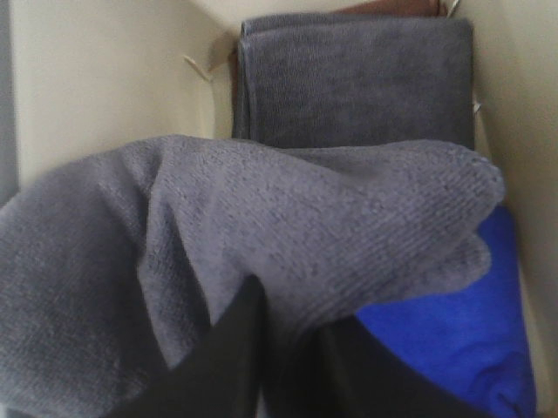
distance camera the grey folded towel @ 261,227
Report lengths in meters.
0.107m
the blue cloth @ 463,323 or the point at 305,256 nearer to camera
The point at 305,256
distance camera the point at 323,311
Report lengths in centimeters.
9.2cm
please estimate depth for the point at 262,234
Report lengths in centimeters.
10.5cm
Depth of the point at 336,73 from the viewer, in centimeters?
30.6cm
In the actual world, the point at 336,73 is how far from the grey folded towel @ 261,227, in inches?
8.8in
